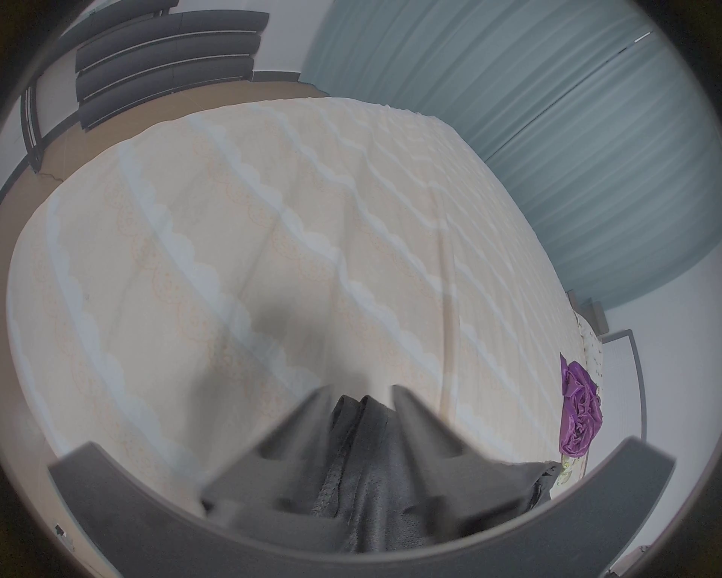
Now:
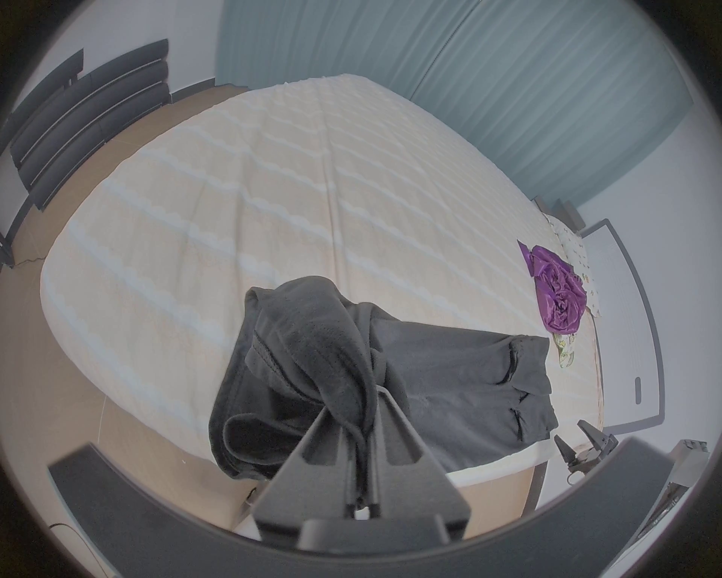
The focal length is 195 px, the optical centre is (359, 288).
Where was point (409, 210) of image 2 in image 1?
[503, 327]
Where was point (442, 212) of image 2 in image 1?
[522, 328]
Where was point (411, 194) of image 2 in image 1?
[504, 303]
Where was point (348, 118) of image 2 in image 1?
[450, 177]
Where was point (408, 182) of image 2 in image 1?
[502, 284]
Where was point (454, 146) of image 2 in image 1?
[522, 230]
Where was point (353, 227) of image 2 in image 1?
[462, 357]
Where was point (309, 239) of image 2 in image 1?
[419, 380]
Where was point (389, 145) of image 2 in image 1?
[486, 226]
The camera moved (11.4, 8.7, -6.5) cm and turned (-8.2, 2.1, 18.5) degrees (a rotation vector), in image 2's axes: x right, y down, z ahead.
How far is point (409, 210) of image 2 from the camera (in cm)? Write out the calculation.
In image 1: (503, 327)
Lens distortion: too large to triangulate
Estimated depth ≈ 31.1 cm
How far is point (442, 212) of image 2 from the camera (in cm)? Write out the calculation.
In image 1: (522, 328)
Lens distortion: too large to triangulate
Estimated depth ≈ 35.5 cm
